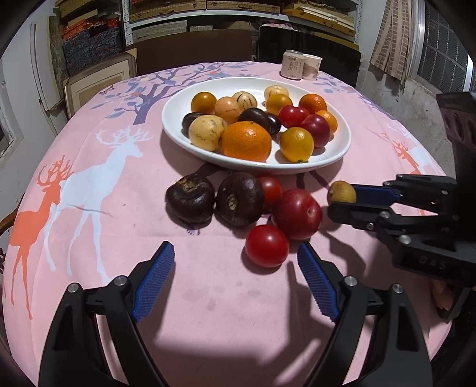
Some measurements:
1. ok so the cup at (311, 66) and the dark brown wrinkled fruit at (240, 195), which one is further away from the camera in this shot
the cup
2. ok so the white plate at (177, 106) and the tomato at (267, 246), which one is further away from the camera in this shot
the white plate
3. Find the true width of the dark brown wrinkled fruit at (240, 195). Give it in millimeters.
approx. 37 millimeters
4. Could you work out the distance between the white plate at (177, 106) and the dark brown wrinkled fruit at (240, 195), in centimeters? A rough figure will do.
approx. 18 centimeters
